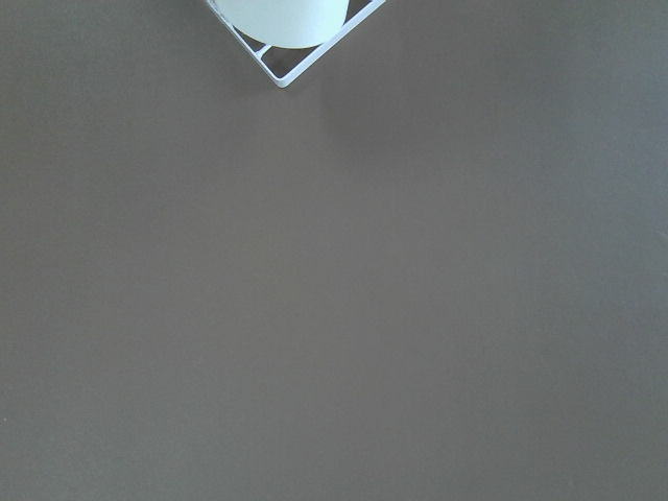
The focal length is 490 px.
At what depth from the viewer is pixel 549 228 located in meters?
0.353

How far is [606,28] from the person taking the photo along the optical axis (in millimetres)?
354

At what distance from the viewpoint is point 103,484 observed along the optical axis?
13.98 inches

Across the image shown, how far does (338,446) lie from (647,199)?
0.942ft

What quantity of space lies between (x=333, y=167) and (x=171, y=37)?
0.507ft

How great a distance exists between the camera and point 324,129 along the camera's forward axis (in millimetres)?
356

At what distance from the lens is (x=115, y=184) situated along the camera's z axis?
35.8 centimetres

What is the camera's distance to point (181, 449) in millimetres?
355

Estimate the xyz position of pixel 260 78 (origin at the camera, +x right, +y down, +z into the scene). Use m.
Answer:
(-0.055, -0.129, 0.358)

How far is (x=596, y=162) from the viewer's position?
0.353 meters

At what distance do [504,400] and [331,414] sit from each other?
0.126m

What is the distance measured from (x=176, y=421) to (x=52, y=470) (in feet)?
0.327

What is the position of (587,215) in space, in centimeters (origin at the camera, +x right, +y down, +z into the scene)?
(18.3, -2.8, 35.2)

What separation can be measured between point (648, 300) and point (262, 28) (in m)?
0.321

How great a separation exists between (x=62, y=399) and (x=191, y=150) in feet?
0.677

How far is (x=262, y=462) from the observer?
353 mm

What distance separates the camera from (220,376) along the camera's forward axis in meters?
0.355

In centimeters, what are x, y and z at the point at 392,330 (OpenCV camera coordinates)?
(4.3, 5.6, 35.4)
